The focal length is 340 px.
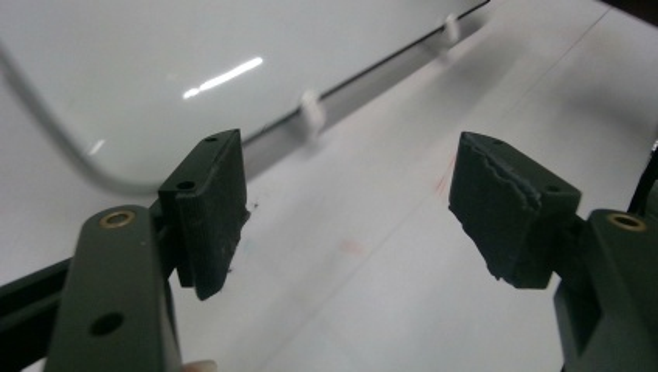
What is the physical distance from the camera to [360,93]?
0.864ft

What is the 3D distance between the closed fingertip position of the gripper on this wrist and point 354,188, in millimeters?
106

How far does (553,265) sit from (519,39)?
361 mm

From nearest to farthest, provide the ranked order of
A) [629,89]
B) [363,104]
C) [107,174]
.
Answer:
[107,174]
[363,104]
[629,89]

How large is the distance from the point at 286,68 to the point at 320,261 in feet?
0.36

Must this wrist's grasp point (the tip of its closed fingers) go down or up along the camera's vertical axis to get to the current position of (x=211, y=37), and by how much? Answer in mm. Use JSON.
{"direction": "up", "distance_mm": 68}

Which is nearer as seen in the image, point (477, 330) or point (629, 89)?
point (477, 330)

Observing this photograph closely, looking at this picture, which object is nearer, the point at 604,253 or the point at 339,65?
the point at 604,253

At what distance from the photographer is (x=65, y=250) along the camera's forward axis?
0.533ft

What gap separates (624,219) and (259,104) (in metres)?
0.16

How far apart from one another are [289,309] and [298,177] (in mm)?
80

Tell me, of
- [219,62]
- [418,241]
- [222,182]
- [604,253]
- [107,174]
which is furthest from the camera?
[418,241]

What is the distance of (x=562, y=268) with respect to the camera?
0.08 metres

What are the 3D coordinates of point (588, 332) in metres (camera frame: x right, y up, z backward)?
(0.051, -0.029, -0.065)

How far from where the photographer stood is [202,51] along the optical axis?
6.39 inches

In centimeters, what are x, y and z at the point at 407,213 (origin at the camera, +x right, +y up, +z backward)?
(4.8, -1.7, -20.9)

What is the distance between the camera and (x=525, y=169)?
85 millimetres

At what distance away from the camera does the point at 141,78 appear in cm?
14.8

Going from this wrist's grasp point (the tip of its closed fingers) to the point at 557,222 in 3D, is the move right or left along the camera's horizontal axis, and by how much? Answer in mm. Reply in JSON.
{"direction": "right", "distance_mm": 48}

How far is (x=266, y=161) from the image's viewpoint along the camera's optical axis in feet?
0.69

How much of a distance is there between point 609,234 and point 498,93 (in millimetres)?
265

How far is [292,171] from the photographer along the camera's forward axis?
0.694 feet

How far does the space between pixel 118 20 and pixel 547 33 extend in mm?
424

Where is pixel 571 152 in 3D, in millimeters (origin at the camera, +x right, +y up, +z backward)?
(196, 27, -269)

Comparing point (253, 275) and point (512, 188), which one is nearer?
point (512, 188)

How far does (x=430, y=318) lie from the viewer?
0.571 feet

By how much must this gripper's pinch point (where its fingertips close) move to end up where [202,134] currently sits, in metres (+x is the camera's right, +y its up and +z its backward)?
(-0.068, 0.021, -0.060)
